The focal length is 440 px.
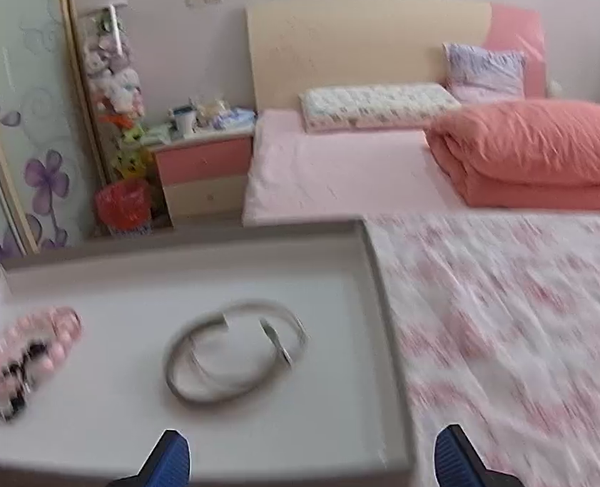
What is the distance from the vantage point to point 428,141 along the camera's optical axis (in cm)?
146.4

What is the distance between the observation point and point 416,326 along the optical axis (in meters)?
0.26

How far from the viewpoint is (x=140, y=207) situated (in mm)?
1913

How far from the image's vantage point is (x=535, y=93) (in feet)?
6.47

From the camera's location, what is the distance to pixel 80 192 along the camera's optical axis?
1.97 metres

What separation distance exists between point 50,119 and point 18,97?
26.2cm

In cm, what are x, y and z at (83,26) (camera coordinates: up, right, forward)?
(110.3, -103.2, 177.2)

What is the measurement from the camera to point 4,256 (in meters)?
1.36

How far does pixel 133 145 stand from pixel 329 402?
6.576ft

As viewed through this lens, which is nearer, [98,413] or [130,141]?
[98,413]

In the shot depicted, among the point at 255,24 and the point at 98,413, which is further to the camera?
the point at 255,24

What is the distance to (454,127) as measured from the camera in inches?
47.31

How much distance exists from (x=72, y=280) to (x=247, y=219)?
0.84 m

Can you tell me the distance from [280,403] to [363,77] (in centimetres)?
201.6

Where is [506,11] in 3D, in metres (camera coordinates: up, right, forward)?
(1.227, 1.009, 1.838)

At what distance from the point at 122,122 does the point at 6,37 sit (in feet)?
2.46

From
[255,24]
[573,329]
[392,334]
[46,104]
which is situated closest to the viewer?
[392,334]

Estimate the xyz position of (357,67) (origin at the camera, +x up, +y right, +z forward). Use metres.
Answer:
(0.850, 0.264, 1.979)

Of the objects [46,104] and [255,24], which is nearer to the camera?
[46,104]

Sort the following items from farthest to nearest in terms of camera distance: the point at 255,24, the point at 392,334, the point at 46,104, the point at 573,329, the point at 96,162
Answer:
the point at 96,162 > the point at 255,24 > the point at 46,104 > the point at 573,329 > the point at 392,334

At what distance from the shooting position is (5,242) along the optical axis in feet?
4.49

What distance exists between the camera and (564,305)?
10.25 inches

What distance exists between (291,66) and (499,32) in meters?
1.05
